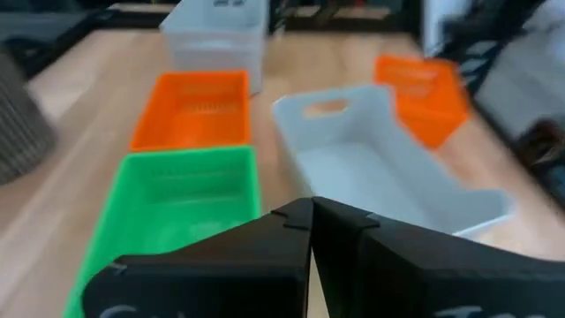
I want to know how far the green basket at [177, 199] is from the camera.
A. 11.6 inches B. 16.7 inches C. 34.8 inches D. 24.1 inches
A
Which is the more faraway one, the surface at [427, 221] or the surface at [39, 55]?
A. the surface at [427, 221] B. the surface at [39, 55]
B
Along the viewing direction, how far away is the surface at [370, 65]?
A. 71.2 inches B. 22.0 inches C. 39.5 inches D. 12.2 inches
B
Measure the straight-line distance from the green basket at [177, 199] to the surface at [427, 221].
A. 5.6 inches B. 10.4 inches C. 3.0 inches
B
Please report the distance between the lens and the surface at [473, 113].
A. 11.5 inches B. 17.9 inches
B
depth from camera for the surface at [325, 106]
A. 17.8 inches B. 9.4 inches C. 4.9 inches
A
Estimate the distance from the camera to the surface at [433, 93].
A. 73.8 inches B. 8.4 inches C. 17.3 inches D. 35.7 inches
C
